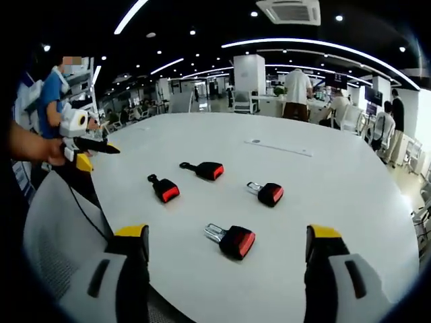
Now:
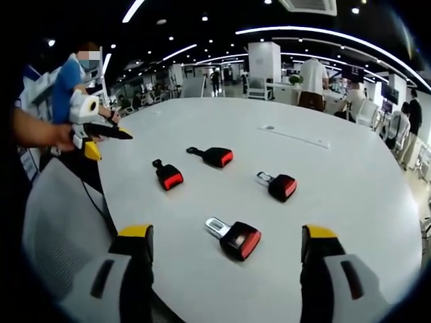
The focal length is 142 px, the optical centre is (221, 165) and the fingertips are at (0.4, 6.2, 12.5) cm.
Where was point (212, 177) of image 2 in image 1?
[205, 190]
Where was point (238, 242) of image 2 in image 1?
[235, 243]
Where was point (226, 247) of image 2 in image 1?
[224, 248]
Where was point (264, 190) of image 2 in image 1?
[254, 198]
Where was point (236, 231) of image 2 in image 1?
[232, 234]
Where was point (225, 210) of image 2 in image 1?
[220, 217]
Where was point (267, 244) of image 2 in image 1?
[261, 244]
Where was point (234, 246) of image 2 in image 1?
[232, 247]
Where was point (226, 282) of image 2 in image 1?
[227, 279]
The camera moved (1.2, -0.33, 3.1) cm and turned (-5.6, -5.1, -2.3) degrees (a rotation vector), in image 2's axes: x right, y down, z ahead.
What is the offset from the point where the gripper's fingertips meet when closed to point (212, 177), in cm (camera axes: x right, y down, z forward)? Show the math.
Same point in image 1: (205, 190)
Lens distortion: small
Corrected for the turn = (205, 190) rotated by (5.6, 5.1, 2.3) degrees = (217, 175)
Parallax in x = 217 - 212 = 5 px, too small to triangulate
Estimated depth ≈ 33.0 cm
Right of the camera ≈ -2.1 cm
Down from the camera ≈ 3.0 cm
From the fingertips = (right, down, depth) - fingertips = (-2.1, 3.0, 33.0) - (0.4, 6.2, 12.5) = (-2.5, -3.2, 20.5) cm
Is that point where the fingertips would close? no
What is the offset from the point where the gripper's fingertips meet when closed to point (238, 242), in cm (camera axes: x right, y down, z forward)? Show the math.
Same point in image 1: (235, 243)
Lens distortion: too large to triangulate
Estimated depth ≈ 17.3 cm
Right of the camera ≈ 2.3 cm
Down from the camera ≈ 10.6 cm
From the fingertips = (right, down, depth) - fingertips = (2.3, 10.6, 17.3) - (0.4, 6.2, 12.5) = (1.9, 4.4, 4.8) cm
Is that point where the fingertips would close? no
